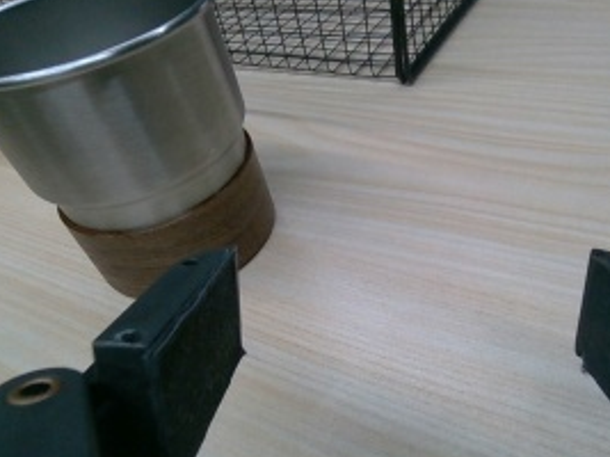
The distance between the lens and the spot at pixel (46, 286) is 194 mm.
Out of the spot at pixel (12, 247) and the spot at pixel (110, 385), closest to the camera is the spot at pixel (110, 385).
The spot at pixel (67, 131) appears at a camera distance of 130 mm.
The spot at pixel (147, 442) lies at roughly 67 mm from the camera.
